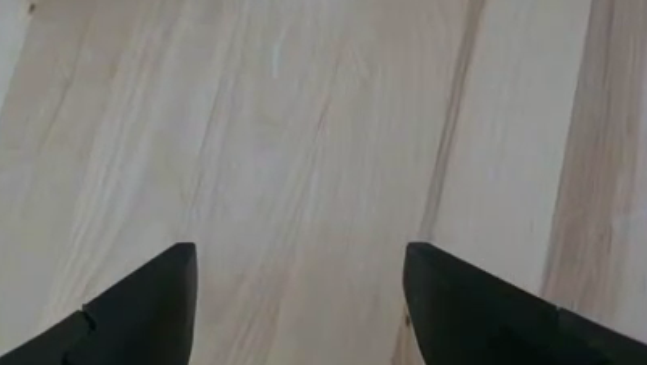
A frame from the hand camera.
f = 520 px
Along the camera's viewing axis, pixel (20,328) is 20.0 cm out.
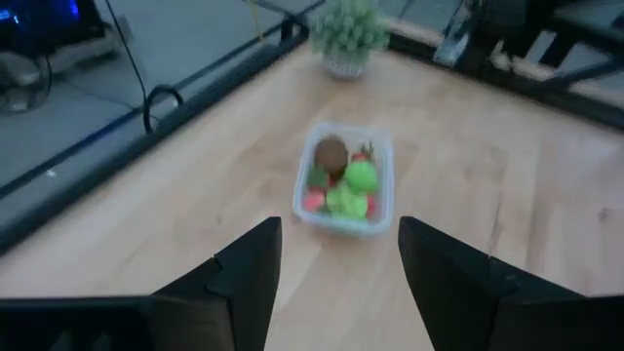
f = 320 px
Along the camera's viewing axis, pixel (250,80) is 62.0 cm out.
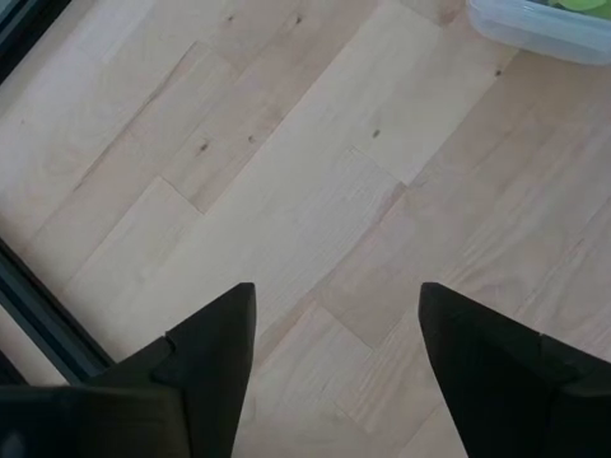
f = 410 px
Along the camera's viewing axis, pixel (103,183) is 29.5 cm out.
